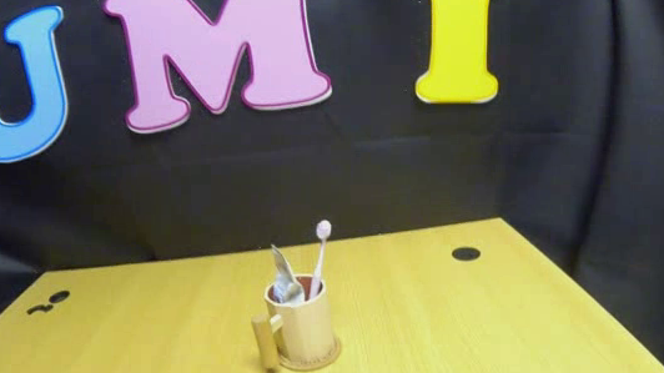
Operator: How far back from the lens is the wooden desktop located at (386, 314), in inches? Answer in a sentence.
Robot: It's about 21.4 inches away.
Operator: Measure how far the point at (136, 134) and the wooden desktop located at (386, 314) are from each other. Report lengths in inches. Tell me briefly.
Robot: roughly 21.6 inches
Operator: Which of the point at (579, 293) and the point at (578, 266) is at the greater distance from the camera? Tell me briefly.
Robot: Probably the point at (578, 266).
